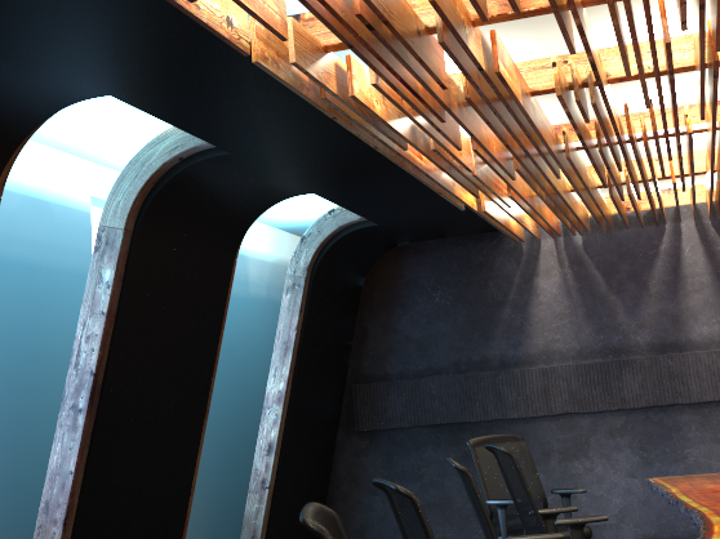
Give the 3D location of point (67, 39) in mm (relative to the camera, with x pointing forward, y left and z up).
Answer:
(4526, 1193, 934)

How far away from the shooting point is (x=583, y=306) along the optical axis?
10.9 meters

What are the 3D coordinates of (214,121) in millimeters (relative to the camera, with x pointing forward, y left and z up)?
(5997, 776, 787)

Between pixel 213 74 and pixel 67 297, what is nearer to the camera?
pixel 213 74

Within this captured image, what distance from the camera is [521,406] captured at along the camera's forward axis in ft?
35.9

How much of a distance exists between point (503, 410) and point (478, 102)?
5742mm

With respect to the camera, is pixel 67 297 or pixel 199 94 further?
pixel 67 297

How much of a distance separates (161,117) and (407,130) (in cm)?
137

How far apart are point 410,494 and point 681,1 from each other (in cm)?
213

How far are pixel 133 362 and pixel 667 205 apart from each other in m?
5.74

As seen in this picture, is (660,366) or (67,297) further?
(660,366)

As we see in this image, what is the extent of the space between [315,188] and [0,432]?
8.62 ft

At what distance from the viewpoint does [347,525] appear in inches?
447

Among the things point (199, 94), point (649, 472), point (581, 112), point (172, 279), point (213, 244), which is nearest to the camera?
point (199, 94)

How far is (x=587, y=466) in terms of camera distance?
10749 millimetres

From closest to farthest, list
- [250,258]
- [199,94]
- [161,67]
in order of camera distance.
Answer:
1. [161,67]
2. [199,94]
3. [250,258]

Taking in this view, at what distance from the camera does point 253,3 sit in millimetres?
4055

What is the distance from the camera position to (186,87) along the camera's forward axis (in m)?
5.32

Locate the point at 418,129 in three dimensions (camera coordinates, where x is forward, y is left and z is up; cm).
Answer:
(657, -34, 82)

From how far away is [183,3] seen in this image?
3.95 metres

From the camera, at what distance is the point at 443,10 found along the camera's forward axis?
13.9 ft

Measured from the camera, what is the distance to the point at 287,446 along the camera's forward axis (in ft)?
33.0

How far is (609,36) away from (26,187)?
4.14 meters
